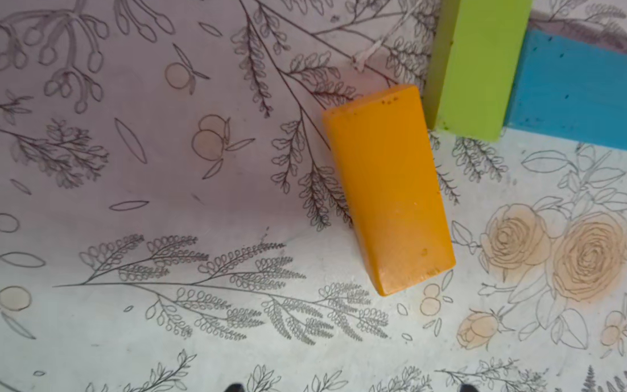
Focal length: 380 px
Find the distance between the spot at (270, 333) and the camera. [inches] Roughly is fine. 6
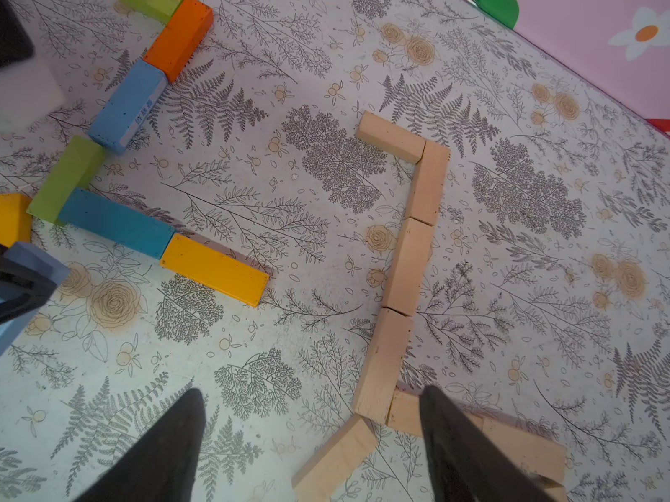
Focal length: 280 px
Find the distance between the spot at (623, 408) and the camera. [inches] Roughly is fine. 13
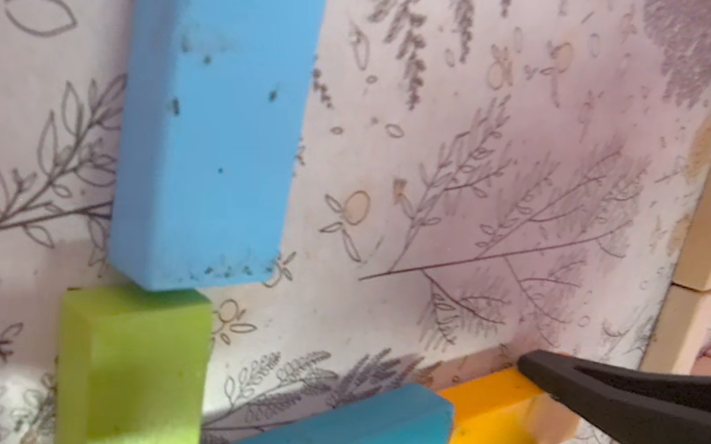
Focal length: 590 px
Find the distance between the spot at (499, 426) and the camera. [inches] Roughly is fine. 8
